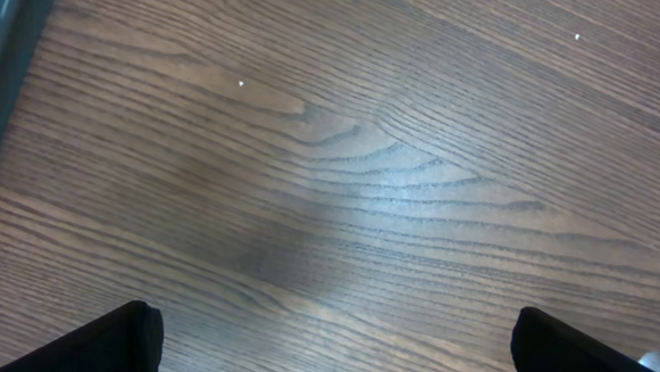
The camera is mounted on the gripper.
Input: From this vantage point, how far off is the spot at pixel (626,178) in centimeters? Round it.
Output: Roughly 27 centimetres from the viewpoint.
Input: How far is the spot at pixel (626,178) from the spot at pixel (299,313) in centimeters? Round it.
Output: I'd say 26 centimetres.
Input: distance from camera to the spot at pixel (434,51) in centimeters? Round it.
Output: Roughly 26 centimetres from the viewpoint.
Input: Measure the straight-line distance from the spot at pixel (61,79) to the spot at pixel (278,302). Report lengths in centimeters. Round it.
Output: Estimated: 20 centimetres.
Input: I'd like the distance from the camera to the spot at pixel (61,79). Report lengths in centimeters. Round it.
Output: 24 centimetres.
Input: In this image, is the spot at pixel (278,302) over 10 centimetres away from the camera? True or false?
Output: True.
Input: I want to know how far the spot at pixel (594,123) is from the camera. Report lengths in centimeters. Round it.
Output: It's roughly 27 centimetres from the lens.
